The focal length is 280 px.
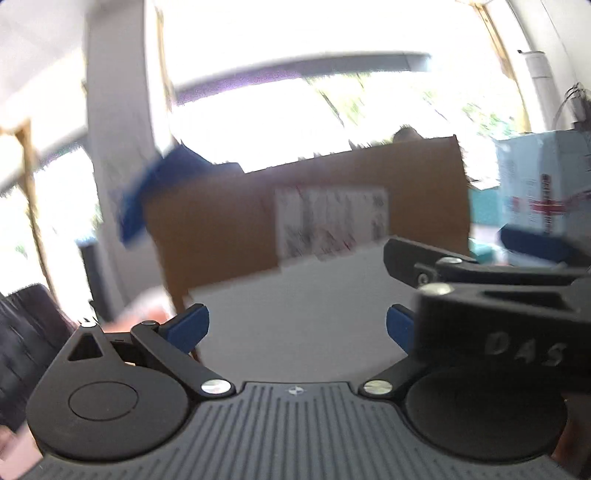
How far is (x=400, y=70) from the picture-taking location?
3.428 metres

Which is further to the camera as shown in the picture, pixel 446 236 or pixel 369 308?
pixel 446 236

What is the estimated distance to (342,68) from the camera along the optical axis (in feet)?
10.968

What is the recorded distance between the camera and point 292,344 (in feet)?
0.740

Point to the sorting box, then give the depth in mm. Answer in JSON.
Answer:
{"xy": [228, 234], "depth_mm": 302}

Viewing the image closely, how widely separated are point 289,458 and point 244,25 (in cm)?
319.5

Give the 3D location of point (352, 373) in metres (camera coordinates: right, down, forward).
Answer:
(0.050, 0.118, 0.223)

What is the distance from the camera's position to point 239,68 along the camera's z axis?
3127mm

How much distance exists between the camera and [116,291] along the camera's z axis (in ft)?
5.044

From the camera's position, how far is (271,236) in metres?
0.309

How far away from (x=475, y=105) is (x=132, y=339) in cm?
471.0

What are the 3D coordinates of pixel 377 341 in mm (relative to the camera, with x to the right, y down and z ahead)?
(73, 91, 230)

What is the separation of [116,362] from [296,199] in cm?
26.4

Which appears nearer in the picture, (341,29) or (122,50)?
(122,50)

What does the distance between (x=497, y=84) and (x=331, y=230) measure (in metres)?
3.740

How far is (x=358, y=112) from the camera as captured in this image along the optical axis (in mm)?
3573

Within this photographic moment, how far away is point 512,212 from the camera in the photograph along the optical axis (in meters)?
0.450

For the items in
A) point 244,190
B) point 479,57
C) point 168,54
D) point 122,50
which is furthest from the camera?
point 479,57
